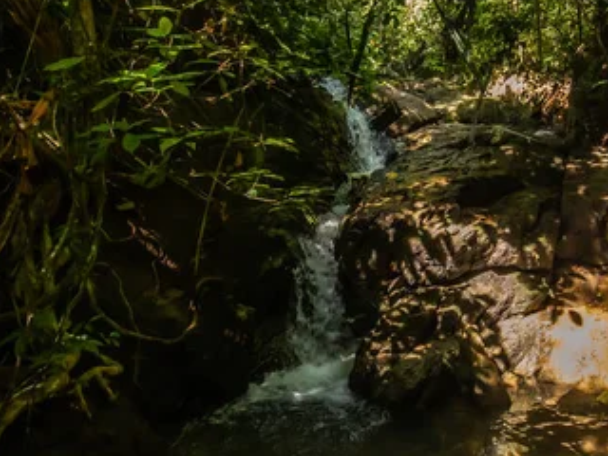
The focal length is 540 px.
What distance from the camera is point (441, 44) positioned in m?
8.77

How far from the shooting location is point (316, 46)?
3.72 m

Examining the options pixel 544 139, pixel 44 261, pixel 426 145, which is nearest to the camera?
pixel 44 261

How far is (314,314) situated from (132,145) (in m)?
2.86

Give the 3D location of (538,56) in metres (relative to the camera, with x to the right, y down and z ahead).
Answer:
(2.66, -1.96, 5.70)

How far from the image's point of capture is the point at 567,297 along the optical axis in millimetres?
3871

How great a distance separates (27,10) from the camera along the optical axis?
107 inches

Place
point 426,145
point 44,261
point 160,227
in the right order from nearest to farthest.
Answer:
point 44,261 → point 160,227 → point 426,145

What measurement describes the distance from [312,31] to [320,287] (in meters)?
2.21

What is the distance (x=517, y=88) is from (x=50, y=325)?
6739mm

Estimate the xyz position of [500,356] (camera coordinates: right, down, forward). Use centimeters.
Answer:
(144, 94, 377)

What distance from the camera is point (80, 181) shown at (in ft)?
8.67

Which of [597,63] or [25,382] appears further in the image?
[597,63]

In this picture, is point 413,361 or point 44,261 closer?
point 44,261

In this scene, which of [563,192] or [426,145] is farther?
[426,145]

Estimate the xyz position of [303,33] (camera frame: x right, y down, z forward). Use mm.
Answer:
(15, -1310, 3658)

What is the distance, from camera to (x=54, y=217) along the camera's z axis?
2.87 meters

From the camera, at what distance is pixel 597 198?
4247mm

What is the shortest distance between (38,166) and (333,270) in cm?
278

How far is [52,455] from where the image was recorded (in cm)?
305

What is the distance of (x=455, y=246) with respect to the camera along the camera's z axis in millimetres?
4330

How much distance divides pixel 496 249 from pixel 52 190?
3.11m

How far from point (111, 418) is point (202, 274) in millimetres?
1043
